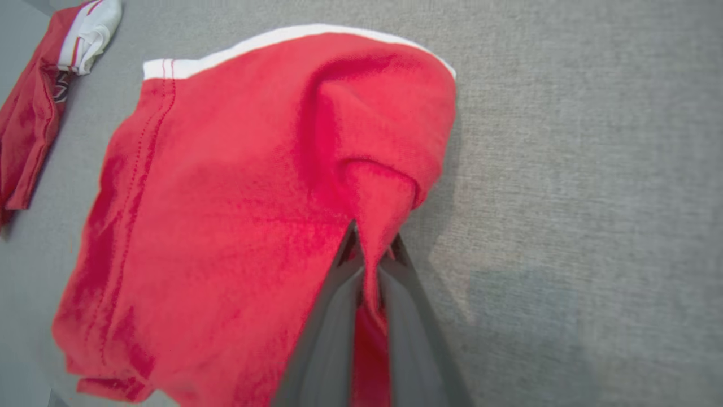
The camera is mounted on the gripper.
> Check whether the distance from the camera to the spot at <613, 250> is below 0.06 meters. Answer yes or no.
No
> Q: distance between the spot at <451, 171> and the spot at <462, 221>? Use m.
0.024
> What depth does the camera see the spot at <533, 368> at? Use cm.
10.3
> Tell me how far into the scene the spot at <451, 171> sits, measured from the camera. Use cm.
12.8
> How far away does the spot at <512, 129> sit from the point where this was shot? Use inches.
4.9
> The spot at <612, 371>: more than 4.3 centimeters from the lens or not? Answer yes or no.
Yes
